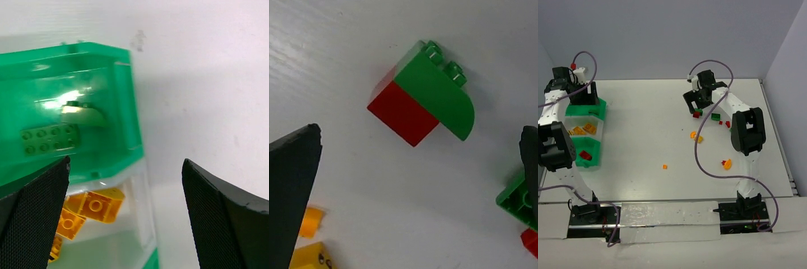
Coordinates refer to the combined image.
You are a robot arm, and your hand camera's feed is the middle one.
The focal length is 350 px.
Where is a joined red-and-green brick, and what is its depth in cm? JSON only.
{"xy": [424, 100], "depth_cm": 16.8}
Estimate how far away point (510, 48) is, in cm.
19.2
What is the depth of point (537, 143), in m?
0.124
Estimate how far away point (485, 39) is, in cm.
19.0
